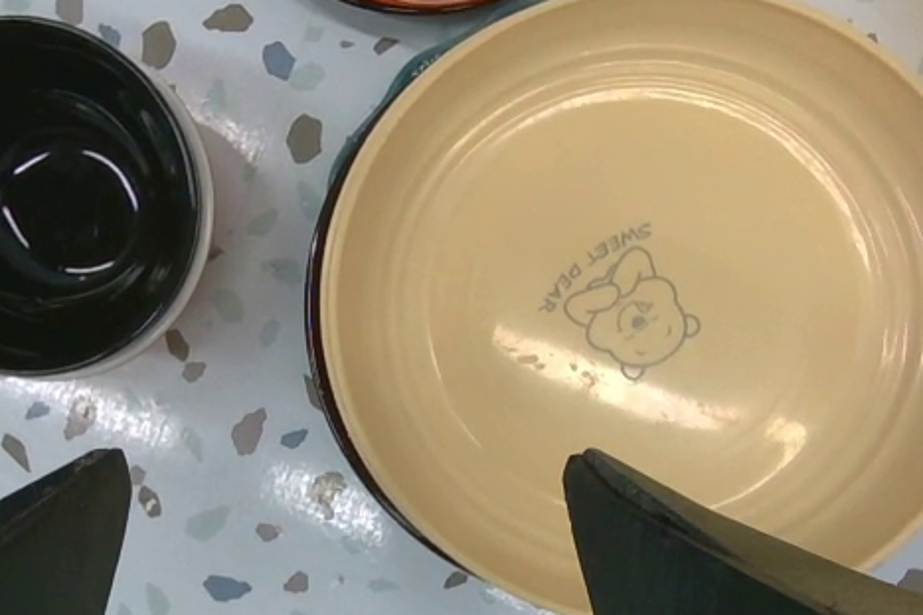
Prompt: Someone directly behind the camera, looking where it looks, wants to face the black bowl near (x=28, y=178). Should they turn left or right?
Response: left

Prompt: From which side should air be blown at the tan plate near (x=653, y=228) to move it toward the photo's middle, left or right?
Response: right

